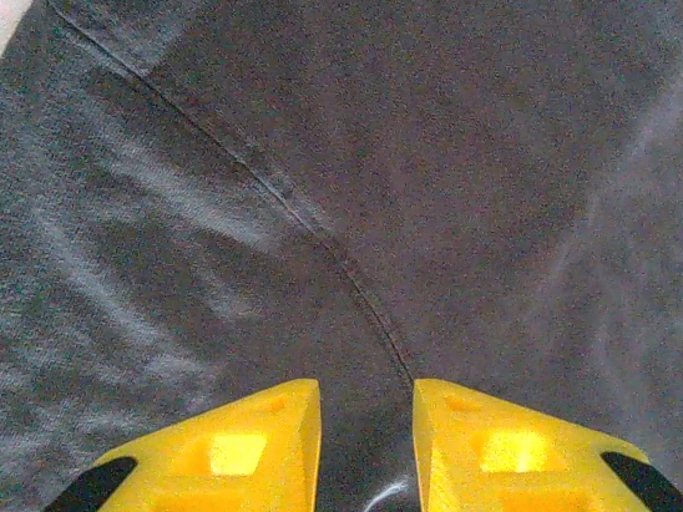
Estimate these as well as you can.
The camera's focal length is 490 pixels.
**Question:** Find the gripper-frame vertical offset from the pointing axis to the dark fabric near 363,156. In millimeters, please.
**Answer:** 22 millimeters up.

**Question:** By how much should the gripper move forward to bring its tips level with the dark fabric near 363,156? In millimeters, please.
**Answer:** 82 millimeters.

